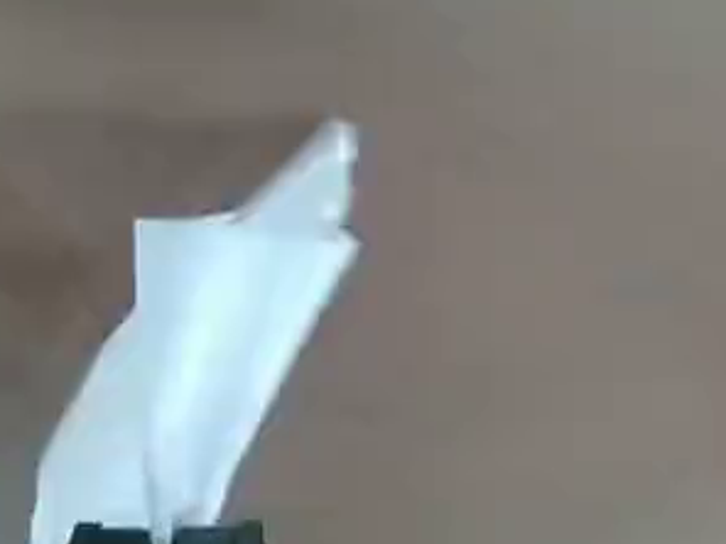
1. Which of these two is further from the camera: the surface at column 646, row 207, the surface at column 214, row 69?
the surface at column 646, row 207
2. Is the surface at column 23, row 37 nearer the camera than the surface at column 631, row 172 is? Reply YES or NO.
YES
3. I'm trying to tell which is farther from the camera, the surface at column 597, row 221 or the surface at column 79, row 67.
the surface at column 597, row 221
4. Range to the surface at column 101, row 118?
10.6 inches
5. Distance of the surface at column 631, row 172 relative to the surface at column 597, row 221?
0.7 inches
